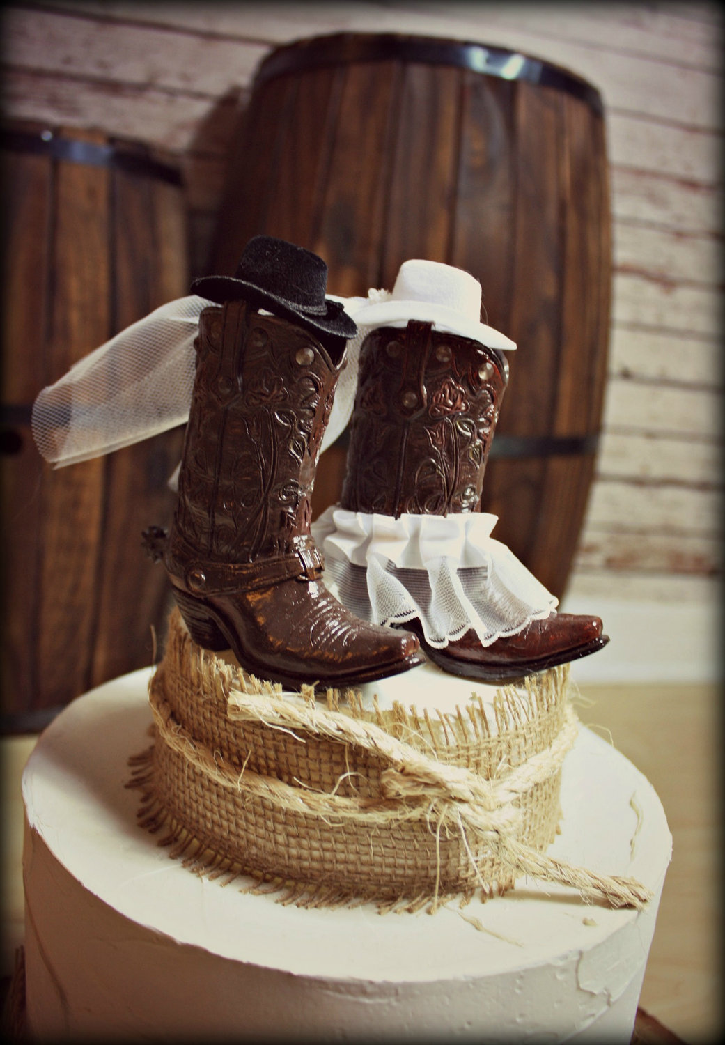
Input: In this picture, how far from the camera is the jute rope knot (millimeters)? Answer in a sentence.
Output: It's about 275 mm away.
Input: Judge whether the spot at pixel (x=150, y=403) lies more than 700 mm away from the camera.
Output: No
Input: Please report the distance between the lens and the white frosted cake. In millimeters, please. Tell me briefly.
Output: 271 mm or so.
Input: Estimate how far from the lens the spot at pixel (x=214, y=772) is. In millimeters, please. Tell me briefly.
Output: Roughly 294 mm.
Input: How far into the scene is the spot at pixel (x=394, y=822), counting from the camera (millimeters)? Tell me briefly.
Output: Maybe 282 mm.
Input: what depth is the spot at pixel (x=225, y=817) at
In millimeters, please. Tell me briefly.
Output: Maybe 297 mm.
